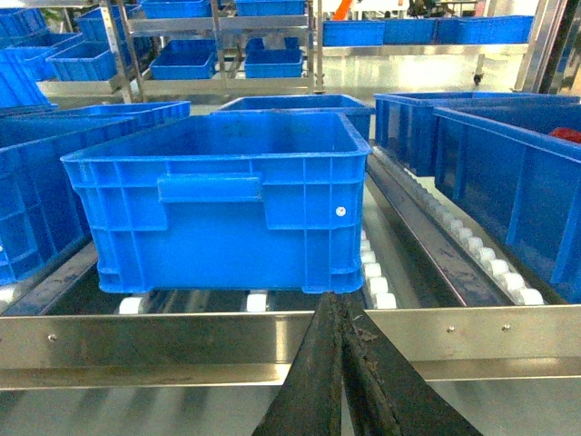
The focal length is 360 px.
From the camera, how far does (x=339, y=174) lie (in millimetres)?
357

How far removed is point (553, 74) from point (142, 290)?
3.705ft

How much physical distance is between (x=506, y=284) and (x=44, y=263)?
1.990 ft

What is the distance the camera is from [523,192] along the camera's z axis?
0.474 m

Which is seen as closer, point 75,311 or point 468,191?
point 75,311

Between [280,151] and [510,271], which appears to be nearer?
[510,271]

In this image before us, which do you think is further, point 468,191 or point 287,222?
point 468,191

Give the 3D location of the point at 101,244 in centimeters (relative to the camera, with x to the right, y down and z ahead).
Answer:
(-22.2, 2.2, 41.4)

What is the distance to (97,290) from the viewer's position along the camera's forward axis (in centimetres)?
46.3

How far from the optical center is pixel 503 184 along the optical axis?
52.4 cm

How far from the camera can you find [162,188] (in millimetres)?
357

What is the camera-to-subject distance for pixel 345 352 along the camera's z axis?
8.8cm

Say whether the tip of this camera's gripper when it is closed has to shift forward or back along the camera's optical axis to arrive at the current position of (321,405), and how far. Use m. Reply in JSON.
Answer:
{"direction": "back", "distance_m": 0.039}

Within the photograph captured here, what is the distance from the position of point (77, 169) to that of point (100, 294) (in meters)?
0.176

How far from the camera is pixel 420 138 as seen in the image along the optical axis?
0.829 meters

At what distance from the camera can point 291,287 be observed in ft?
1.374

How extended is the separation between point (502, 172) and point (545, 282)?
0.170 m

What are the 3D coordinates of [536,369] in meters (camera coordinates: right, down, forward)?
(0.260, 0.155, 0.390)

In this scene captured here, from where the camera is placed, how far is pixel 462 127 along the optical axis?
24.91 inches

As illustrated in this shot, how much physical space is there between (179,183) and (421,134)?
24.99 inches

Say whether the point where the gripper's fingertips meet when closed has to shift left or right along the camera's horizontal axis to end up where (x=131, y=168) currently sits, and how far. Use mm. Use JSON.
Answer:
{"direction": "left", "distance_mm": 174}

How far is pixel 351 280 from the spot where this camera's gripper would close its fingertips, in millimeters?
318

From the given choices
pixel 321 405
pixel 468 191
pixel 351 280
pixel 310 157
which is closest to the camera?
pixel 321 405

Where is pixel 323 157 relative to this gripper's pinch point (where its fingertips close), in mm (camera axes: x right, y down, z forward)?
(17, -88, 247)

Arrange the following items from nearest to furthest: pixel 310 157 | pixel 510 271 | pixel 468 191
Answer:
pixel 310 157 → pixel 510 271 → pixel 468 191

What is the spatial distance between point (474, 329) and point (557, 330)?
86 millimetres

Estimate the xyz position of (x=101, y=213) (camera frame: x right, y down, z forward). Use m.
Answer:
(-0.210, -0.014, 0.391)
